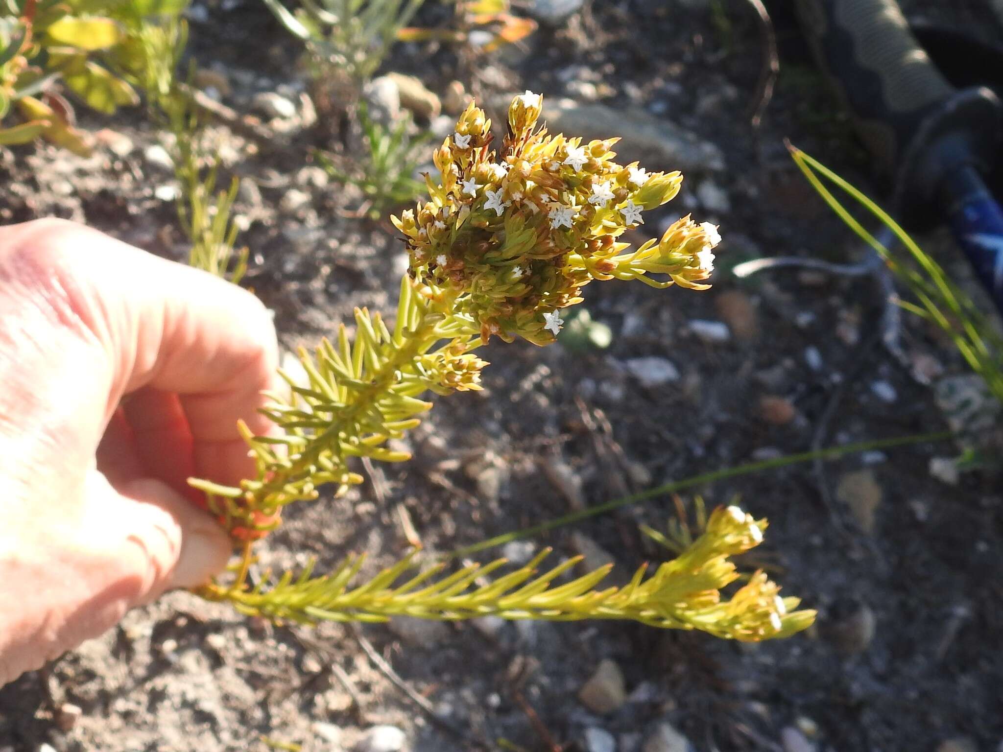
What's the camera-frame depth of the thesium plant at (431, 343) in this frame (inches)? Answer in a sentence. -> The thesium plant at (431, 343) lies at roughly 10.3 inches from the camera.
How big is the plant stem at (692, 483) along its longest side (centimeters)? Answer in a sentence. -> Taking its longest dimension, the plant stem at (692, 483) measures about 14.9 centimeters.
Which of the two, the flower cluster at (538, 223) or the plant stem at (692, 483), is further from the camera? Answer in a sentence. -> Ranking the flower cluster at (538, 223) and the plant stem at (692, 483) by depth, the farther comes out as the plant stem.
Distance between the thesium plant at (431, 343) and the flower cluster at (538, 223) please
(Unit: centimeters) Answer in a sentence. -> A straight line from the thesium plant at (431, 343) to the flower cluster at (538, 223) would be 4.7 centimeters long.
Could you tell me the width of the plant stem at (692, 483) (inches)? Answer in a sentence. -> The real width of the plant stem at (692, 483) is roughly 0.1 inches.
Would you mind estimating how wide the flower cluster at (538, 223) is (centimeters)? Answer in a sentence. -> The breadth of the flower cluster at (538, 223) is about 5.6 centimeters.
